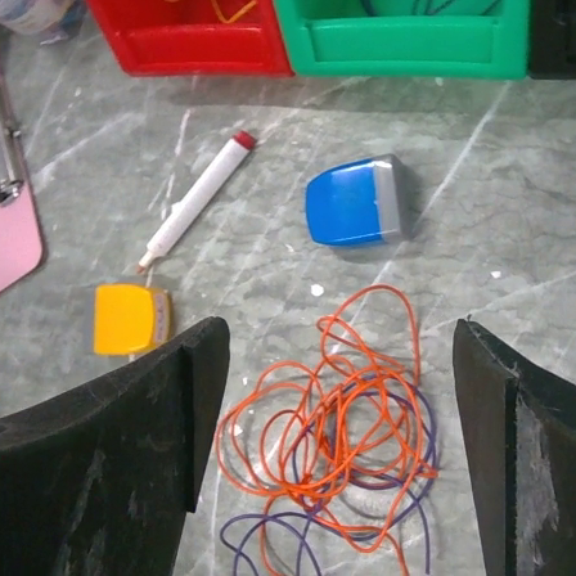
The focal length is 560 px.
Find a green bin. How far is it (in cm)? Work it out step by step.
Location: (466, 41)
Opposite edges: (279, 18), (529, 18)
Size in the image = 529 − 279 = 250 px
True size ≈ 11.9 cm
Distance from the camera = focal length × true size ÷ size in the image = 560 × 11.9 ÷ 250 = 26.7 cm
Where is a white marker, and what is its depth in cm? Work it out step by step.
Location: (239, 145)
Opposite edges: (138, 268), (248, 134)
Size in the image = √((248 − 138)² + (268 − 134)²) = 173 px
True size ≈ 11.0 cm
Distance from the camera = focal length × true size ÷ size in the image = 560 × 11.0 ÷ 173 = 35.6 cm
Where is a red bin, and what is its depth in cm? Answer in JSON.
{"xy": [171, 39], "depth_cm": 31.3}
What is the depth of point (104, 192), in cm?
37.7
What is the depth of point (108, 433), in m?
0.080
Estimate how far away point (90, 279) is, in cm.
37.3
